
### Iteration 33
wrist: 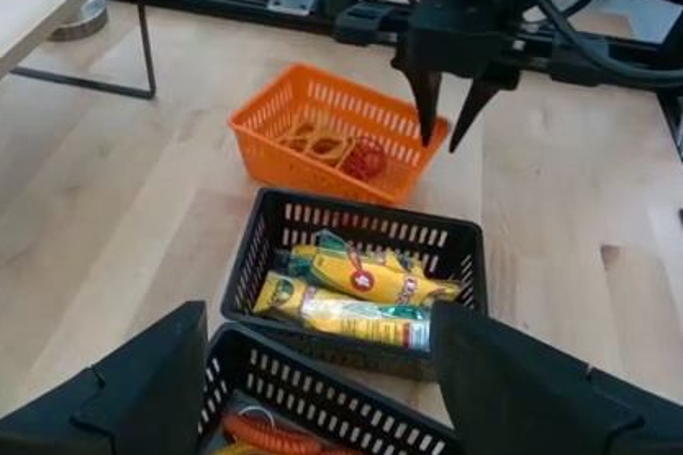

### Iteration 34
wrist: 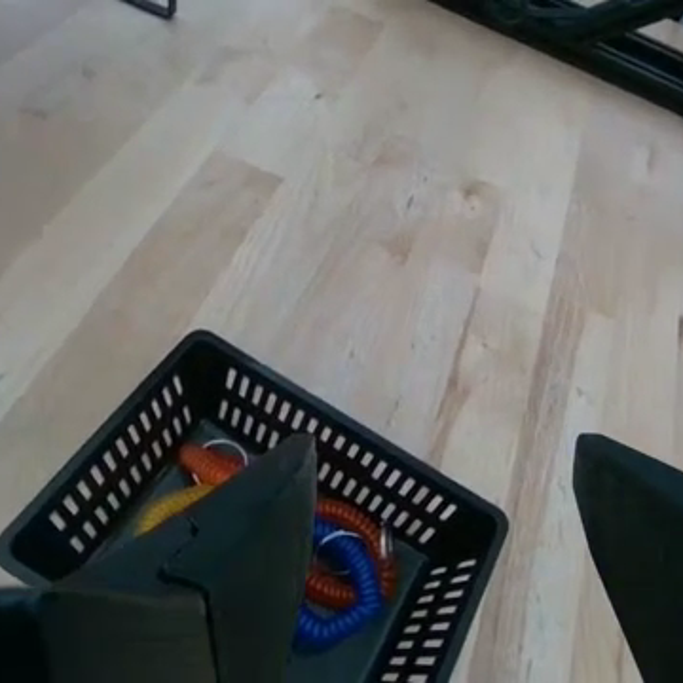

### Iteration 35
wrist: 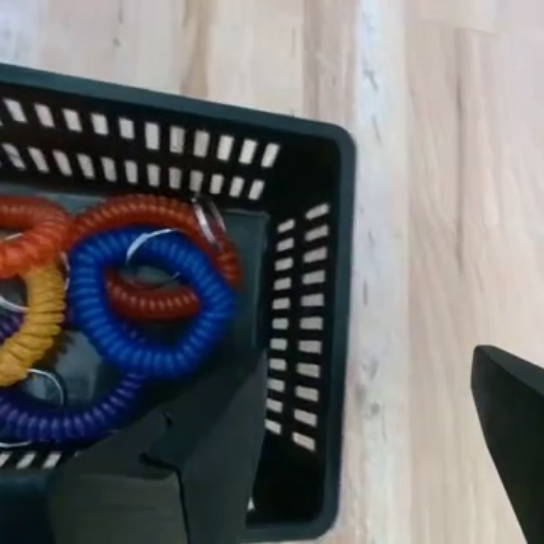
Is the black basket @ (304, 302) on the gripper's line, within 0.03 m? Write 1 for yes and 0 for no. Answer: 1
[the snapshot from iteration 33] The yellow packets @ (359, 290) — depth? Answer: It's 0.340 m away.
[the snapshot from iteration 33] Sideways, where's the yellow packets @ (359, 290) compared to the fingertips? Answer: My estimate is 0.048 m to the right.
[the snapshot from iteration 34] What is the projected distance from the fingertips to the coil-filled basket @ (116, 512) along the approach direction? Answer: That'd be 0.121 m.
